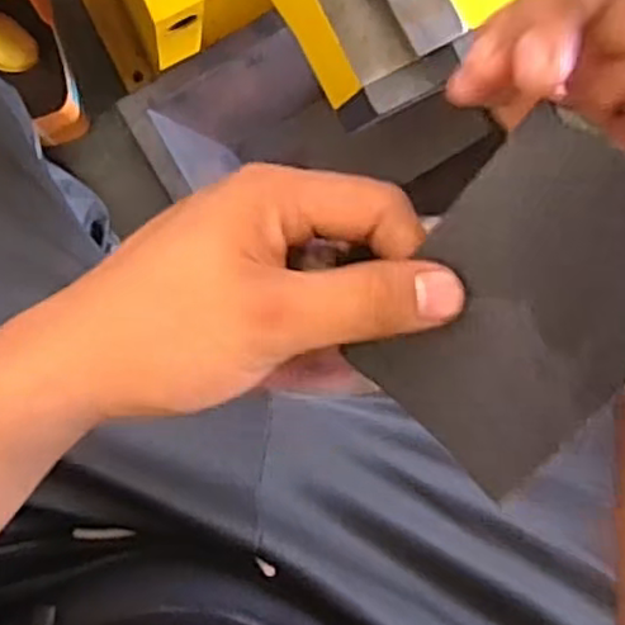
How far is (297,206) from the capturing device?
0.27 meters

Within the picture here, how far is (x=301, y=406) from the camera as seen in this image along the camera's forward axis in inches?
18.70

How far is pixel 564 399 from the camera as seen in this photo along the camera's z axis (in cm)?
25.6

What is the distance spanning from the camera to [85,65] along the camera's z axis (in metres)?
0.94

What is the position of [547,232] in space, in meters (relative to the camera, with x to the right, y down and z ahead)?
(0.066, -0.025, 0.251)

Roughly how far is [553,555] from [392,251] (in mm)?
253

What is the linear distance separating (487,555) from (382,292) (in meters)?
0.25

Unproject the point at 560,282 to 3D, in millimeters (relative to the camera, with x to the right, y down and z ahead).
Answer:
(69, -11, 250)

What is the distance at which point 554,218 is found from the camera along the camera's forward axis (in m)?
0.25

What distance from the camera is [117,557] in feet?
1.35

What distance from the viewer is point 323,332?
0.26 m

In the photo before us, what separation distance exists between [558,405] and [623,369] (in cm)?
2.4

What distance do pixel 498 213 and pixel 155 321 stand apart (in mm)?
111

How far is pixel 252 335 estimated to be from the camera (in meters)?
0.25

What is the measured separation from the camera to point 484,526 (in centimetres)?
46.9

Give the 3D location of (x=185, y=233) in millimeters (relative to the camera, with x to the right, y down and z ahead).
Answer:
(-40, -25, 249)
